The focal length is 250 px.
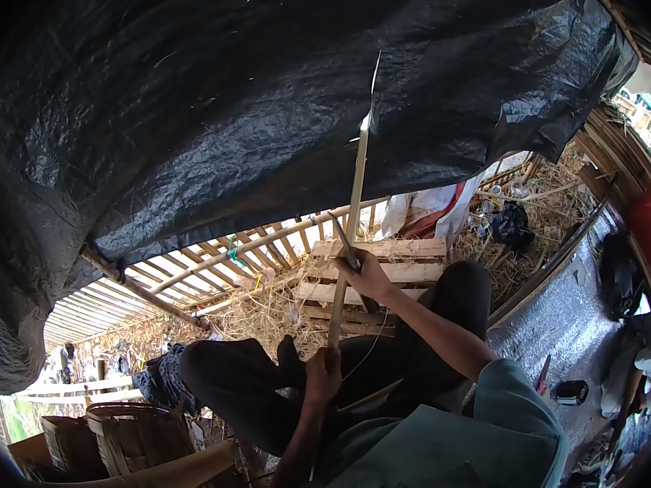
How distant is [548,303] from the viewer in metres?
0.58

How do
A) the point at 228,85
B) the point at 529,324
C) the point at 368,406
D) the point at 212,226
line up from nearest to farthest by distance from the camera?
the point at 228,85, the point at 368,406, the point at 529,324, the point at 212,226

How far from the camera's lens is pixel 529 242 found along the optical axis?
4.123ft

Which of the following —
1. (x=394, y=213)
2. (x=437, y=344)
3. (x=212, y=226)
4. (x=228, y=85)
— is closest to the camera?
(x=437, y=344)

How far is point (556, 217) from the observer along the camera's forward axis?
1.32 metres

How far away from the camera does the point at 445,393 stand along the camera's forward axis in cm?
39.1

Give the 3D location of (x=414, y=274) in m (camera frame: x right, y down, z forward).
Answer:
(0.360, 0.123, 0.970)

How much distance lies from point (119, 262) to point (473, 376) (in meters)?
1.22

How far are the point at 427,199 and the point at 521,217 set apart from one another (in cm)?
83.4

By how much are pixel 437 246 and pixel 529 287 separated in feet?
1.46

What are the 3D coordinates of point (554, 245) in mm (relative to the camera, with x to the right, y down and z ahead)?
(1637, 16, 1223)

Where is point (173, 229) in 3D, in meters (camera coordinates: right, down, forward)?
(-0.501, -0.046, 0.717)

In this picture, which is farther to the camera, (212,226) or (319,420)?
(212,226)

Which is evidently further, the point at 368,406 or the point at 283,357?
the point at 283,357

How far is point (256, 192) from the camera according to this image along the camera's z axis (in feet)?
2.29

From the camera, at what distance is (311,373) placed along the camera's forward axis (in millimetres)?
407

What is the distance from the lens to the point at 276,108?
1.758ft

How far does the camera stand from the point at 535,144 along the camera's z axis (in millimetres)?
950

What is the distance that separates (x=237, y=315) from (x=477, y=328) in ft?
4.08

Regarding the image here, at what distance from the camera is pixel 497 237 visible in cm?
135.3

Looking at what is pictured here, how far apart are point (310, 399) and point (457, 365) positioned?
0.26 m

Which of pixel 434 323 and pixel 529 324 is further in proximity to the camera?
pixel 529 324

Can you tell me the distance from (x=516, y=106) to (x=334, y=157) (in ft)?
2.18
